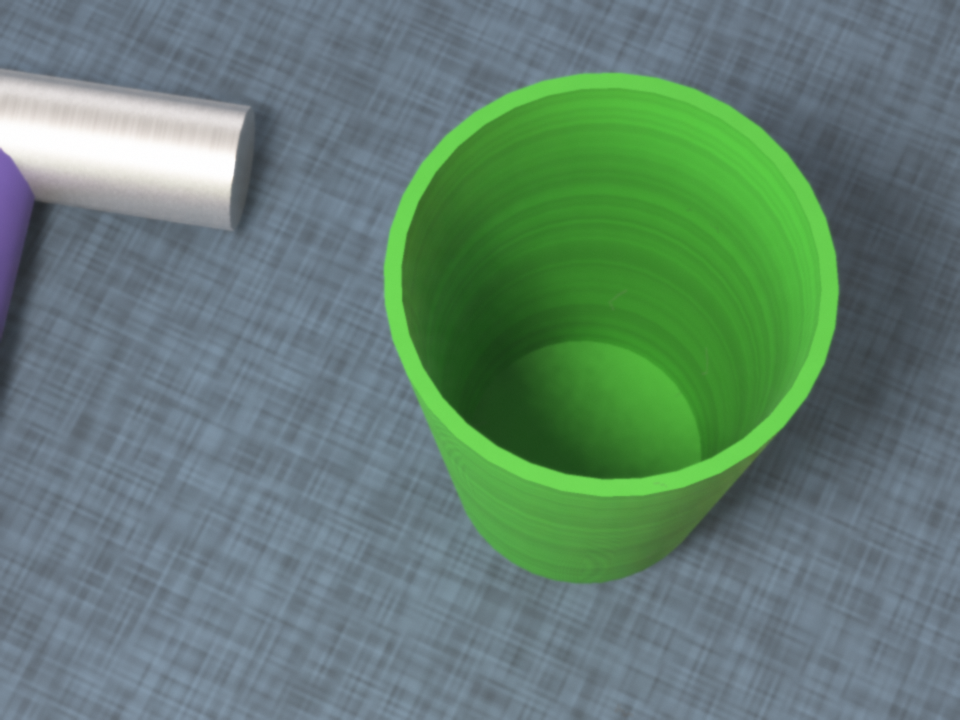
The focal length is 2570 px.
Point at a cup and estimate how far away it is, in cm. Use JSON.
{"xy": [606, 313], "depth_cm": 53.6}
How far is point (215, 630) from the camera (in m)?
0.531
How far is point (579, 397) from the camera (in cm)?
54.4
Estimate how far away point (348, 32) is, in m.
0.577
